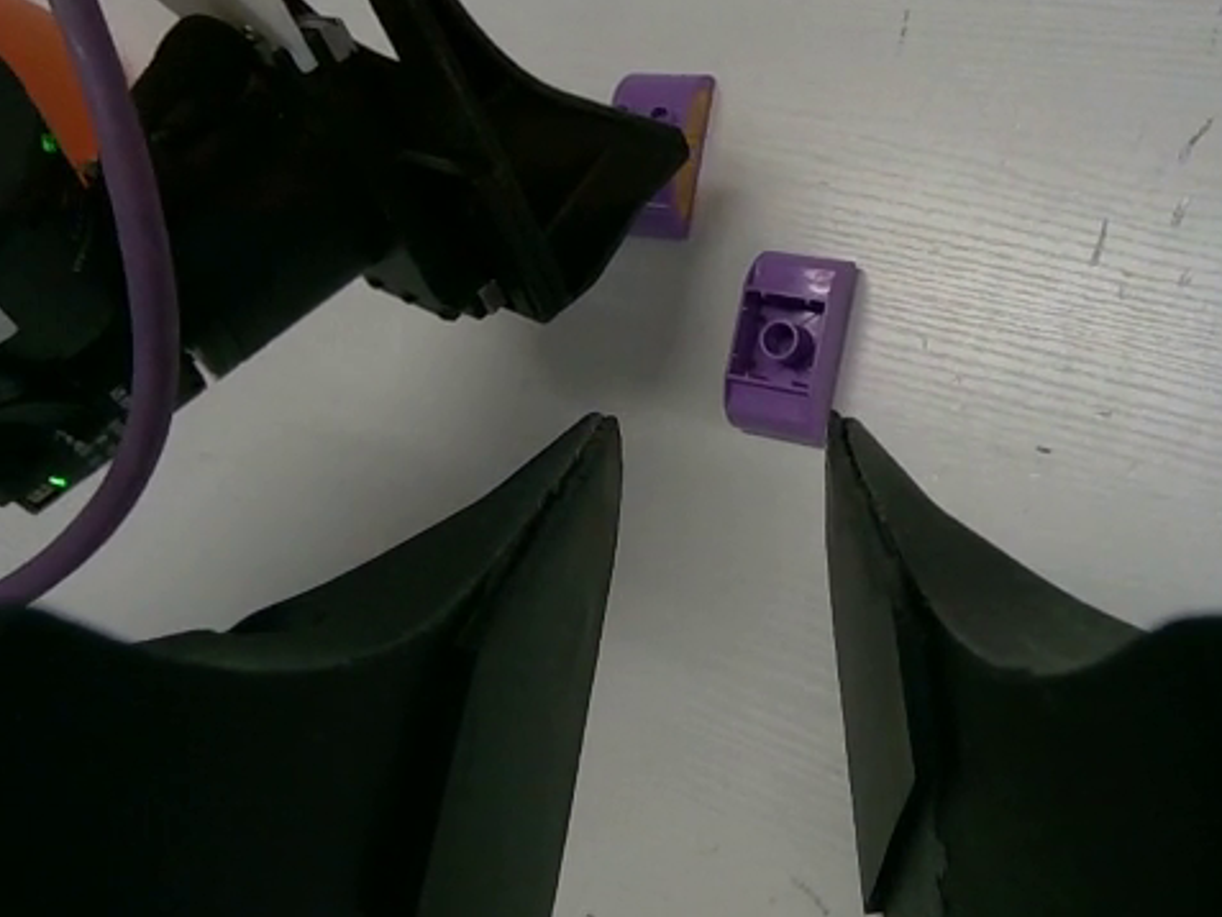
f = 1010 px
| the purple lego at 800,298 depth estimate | 13 in. |
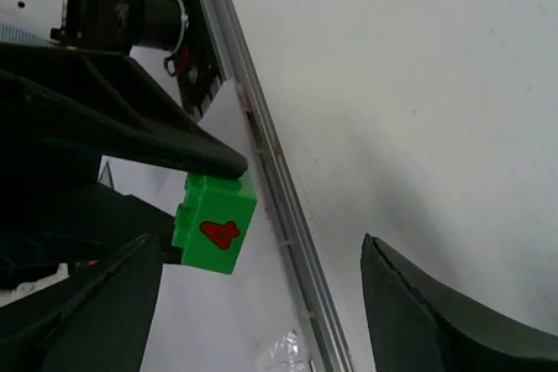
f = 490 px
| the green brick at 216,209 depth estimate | 7 in. |
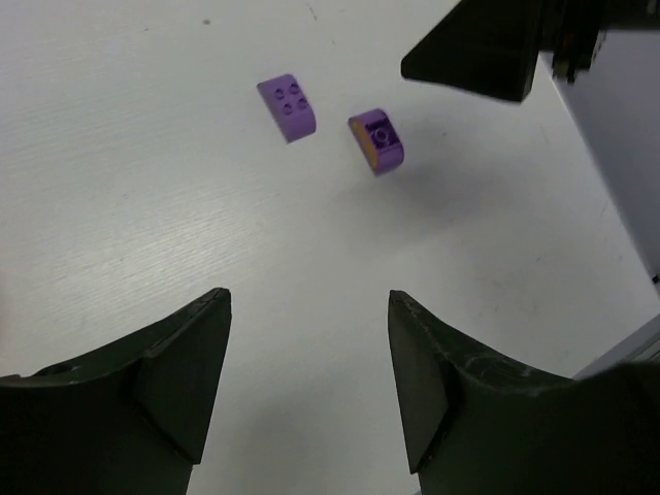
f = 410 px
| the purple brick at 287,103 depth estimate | 14 in. |
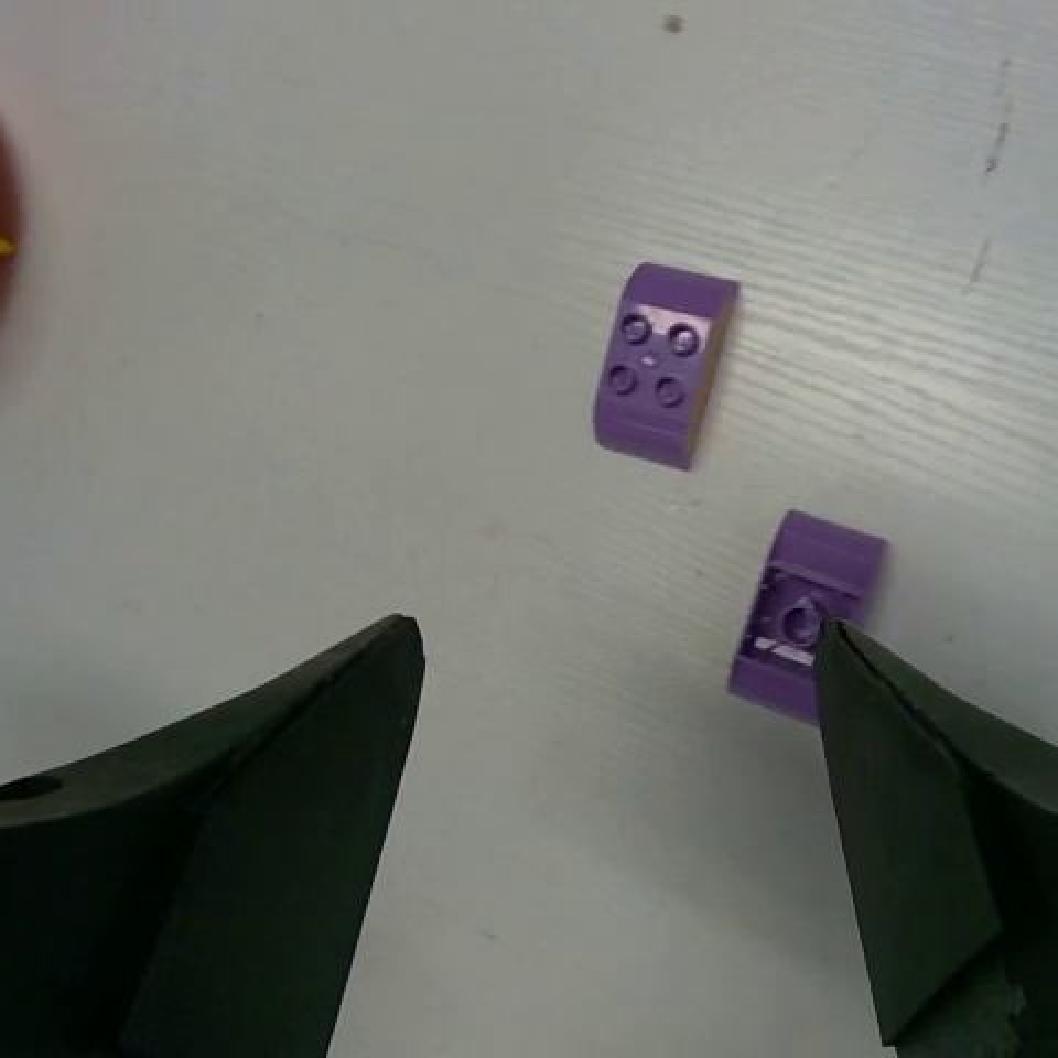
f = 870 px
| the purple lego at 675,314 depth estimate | 10 in. |
